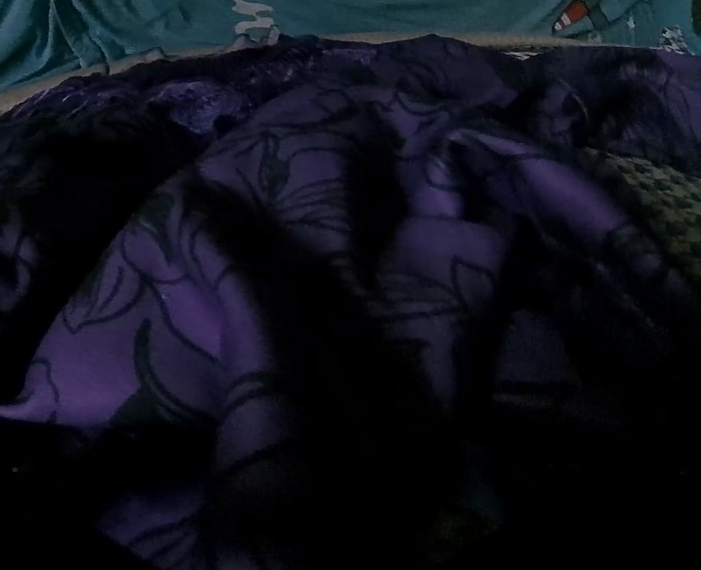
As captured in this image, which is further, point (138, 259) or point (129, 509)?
point (138, 259)

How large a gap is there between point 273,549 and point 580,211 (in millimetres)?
142

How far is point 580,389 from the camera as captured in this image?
0.469 ft

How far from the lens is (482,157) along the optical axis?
0.587 feet

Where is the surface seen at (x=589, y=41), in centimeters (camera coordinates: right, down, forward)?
(33.5, -33.7, 59.4)

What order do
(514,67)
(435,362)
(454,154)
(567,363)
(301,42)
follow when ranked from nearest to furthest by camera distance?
(435,362)
(567,363)
(454,154)
(514,67)
(301,42)

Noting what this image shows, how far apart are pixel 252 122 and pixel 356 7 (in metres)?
0.326

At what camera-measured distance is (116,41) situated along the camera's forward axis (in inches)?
14.28

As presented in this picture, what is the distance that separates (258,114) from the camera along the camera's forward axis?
0.678ft

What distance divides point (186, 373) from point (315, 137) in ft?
0.322

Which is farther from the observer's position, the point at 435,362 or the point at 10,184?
the point at 10,184

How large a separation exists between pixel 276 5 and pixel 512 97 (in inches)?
9.92

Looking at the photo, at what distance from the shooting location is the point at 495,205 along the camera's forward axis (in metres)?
0.183

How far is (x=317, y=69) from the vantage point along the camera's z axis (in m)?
0.356

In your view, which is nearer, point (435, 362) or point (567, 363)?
point (435, 362)

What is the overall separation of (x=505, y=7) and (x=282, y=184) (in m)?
0.508

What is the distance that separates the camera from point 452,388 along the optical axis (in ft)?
0.431

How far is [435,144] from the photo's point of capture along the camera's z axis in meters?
0.188

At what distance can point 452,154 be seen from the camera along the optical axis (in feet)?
0.603

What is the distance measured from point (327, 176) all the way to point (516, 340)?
8.1cm

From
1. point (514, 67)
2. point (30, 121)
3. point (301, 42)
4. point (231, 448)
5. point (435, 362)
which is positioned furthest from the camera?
point (301, 42)

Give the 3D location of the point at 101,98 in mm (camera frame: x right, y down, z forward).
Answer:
(-153, -120, 278)

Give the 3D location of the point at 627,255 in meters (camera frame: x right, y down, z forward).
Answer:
(0.093, -0.011, 0.154)
